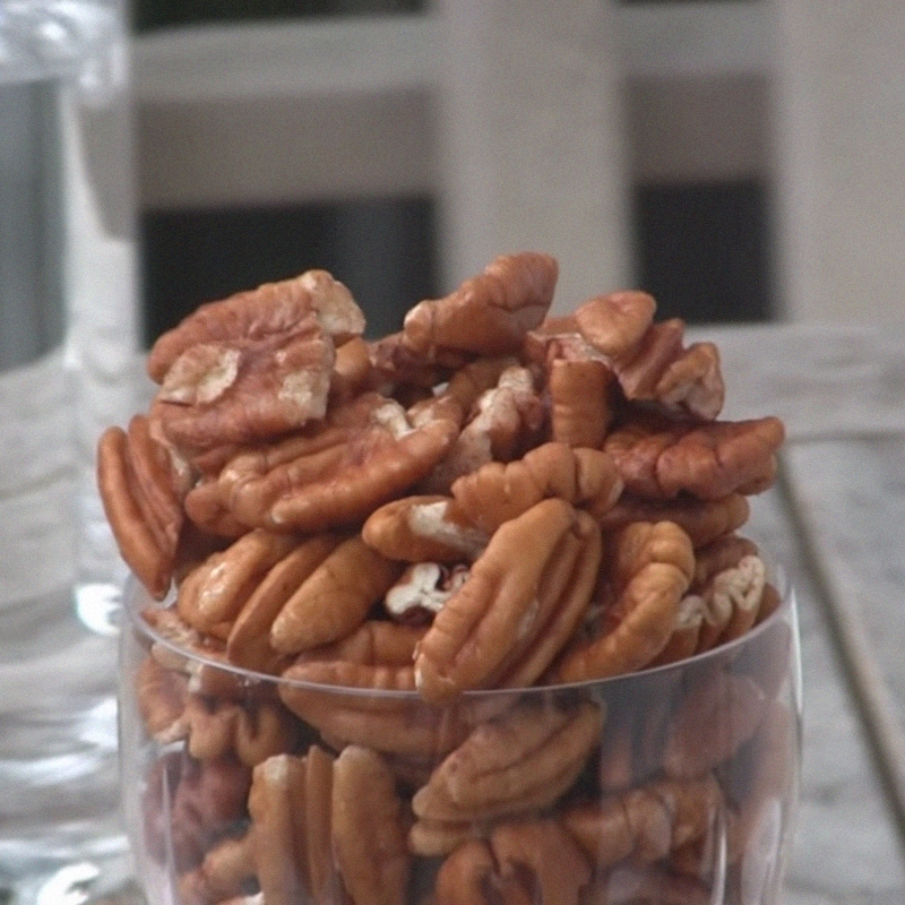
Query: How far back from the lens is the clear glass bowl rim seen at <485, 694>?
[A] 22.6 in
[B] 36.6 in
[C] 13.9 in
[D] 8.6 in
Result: [C]
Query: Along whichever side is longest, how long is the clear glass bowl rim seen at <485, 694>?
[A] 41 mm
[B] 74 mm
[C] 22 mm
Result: [B]
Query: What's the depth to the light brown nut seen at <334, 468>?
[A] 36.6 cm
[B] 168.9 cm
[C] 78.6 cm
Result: [A]
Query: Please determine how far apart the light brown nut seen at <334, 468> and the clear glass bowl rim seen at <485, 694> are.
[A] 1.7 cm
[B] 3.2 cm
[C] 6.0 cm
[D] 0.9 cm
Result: [B]
